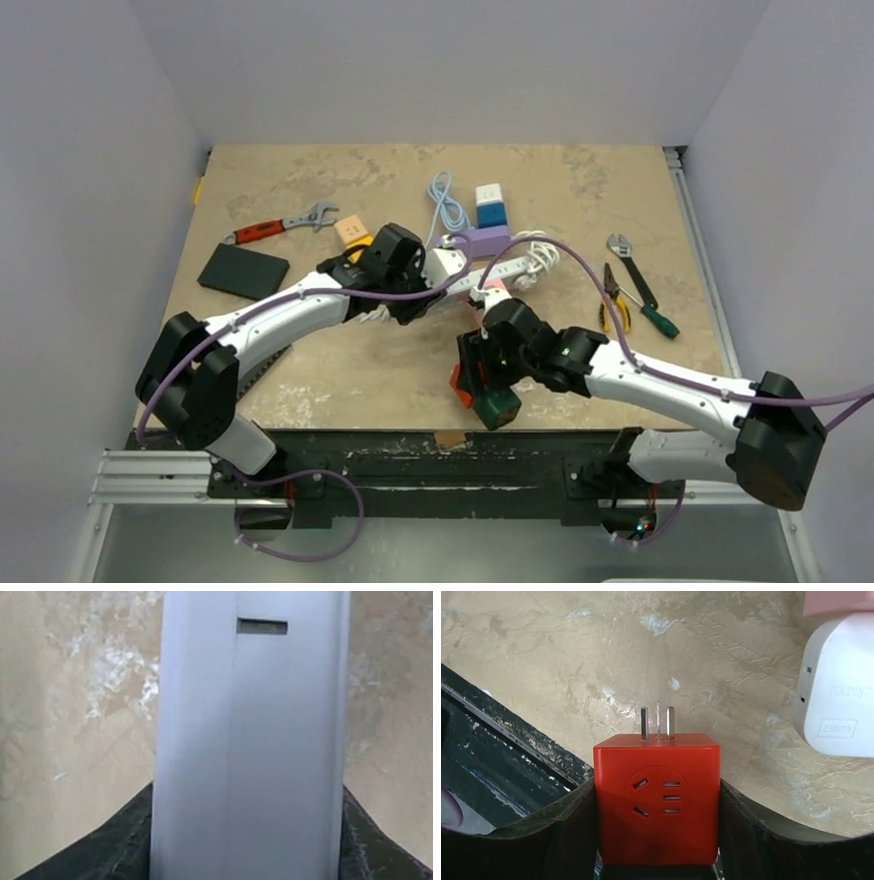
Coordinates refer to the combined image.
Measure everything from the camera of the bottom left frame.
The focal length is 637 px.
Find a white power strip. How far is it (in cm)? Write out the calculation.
Pixel: (250, 665)
Opposite edges: (163, 638), (345, 648)
Size in the image = √((345 - 163)² + (648 - 638)²) = 182 px
Actual size ≈ 2.9 cm
Distance = focal length · actual size / size in the image = 637 · 2.9 / 182 = 10.2 cm
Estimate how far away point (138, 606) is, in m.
0.231
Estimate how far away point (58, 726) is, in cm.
24.2
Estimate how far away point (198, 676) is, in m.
0.100
